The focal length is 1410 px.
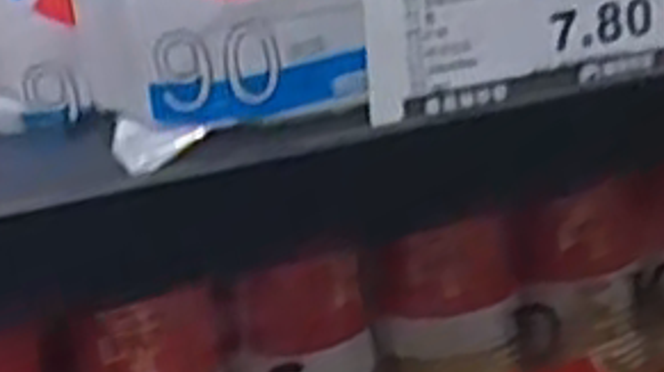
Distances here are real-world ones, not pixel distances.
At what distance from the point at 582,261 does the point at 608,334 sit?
1.40 inches

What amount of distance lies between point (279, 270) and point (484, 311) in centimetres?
9.9

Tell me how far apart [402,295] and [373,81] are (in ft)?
0.803

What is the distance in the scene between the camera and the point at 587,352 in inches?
25.16

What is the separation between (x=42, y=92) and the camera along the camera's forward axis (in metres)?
0.402

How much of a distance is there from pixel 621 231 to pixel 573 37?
0.258 m

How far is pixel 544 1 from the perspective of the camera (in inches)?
15.70

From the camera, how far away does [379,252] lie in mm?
606

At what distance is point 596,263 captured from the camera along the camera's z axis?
64.8 centimetres

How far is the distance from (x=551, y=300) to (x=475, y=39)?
0.258 meters

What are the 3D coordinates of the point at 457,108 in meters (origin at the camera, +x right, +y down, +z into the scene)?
(0.035, -0.022, 0.393)

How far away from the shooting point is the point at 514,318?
0.625 meters

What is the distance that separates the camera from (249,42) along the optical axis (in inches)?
14.37

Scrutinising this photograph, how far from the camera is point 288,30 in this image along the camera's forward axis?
36.9 cm

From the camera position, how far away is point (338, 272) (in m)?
0.599

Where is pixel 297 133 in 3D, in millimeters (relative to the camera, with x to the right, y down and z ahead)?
(-9, -14, 382)

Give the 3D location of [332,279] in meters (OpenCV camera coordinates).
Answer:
(0.000, 0.040, 0.599)
